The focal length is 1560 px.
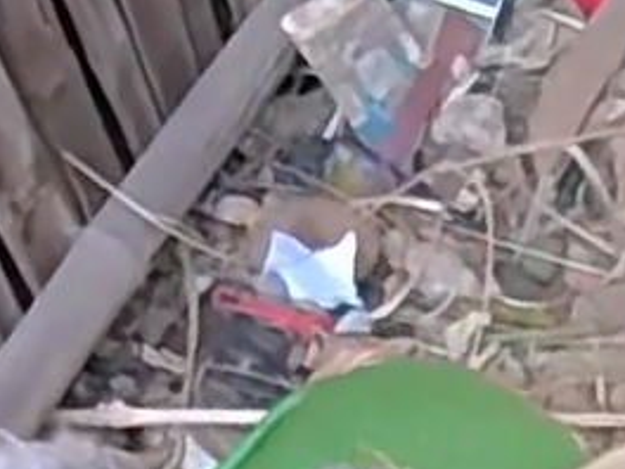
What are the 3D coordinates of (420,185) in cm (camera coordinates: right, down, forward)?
(7.0, -3.2, 101.4)

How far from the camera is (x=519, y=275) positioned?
987mm

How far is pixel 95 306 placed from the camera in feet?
2.957

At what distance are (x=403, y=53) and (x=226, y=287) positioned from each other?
0.197 metres

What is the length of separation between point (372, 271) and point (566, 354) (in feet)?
0.459

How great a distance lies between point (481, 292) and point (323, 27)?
0.206 m

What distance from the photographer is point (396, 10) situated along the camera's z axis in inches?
41.72

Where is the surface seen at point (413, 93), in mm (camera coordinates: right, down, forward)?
(67, -94, 1037)

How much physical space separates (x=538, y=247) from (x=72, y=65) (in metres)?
0.312

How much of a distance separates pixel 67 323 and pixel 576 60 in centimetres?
38.3

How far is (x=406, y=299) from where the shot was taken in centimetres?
97.7

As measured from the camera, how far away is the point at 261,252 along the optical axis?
100.8 cm

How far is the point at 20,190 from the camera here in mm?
876

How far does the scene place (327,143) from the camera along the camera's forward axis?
1.025 metres

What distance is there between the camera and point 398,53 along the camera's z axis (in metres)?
1.038

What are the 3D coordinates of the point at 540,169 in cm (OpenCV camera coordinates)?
(14.8, -4.2, 100.9)

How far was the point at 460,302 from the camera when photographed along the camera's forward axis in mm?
971
